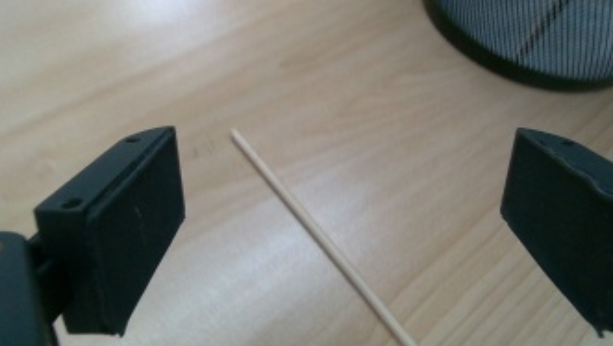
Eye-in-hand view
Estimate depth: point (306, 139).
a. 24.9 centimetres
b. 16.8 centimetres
a
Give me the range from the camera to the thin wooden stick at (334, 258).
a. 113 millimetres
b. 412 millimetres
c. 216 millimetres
c
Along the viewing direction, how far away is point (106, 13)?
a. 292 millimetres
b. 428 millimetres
a
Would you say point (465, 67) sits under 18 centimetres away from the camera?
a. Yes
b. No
b
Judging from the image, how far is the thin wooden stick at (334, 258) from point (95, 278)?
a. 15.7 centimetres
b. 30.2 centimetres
a
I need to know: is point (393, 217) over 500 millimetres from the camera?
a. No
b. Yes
a
